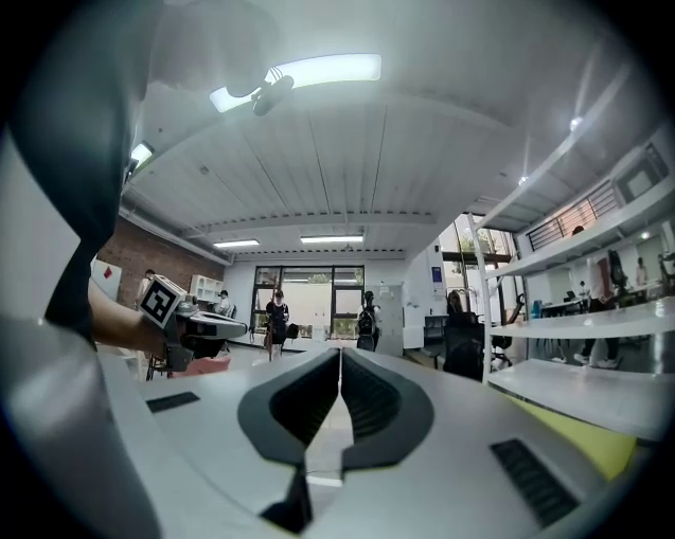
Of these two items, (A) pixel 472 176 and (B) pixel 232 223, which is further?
(B) pixel 232 223

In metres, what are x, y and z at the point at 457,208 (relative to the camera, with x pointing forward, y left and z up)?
(2.042, -1.848, 0.960)

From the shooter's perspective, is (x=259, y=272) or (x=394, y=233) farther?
(x=259, y=272)

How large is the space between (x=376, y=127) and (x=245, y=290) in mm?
5007

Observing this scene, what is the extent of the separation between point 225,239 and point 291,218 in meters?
2.270

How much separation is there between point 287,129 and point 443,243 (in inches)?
200.15

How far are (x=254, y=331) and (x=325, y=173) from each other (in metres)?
4.409

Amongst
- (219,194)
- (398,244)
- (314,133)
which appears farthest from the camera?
(398,244)

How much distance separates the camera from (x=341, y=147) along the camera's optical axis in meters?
1.506

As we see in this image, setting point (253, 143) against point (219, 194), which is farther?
point (219, 194)

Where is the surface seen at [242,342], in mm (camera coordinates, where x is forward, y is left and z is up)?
(3965, 2746, -2092)

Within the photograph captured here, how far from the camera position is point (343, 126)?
1.257 meters

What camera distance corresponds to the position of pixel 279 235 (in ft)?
11.916

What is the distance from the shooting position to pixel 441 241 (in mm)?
4530

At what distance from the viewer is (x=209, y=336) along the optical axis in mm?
215

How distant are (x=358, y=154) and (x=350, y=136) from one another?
0.828ft

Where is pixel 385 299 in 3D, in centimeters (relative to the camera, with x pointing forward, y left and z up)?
(376.7, -116.4, -72.5)

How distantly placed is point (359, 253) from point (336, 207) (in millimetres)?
2139

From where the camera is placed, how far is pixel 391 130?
4.122 feet

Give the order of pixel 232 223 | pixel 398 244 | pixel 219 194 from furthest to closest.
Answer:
pixel 398 244 > pixel 232 223 > pixel 219 194

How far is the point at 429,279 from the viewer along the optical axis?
4.161 metres

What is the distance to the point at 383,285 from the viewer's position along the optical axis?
12.711 ft

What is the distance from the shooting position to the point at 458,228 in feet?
15.090
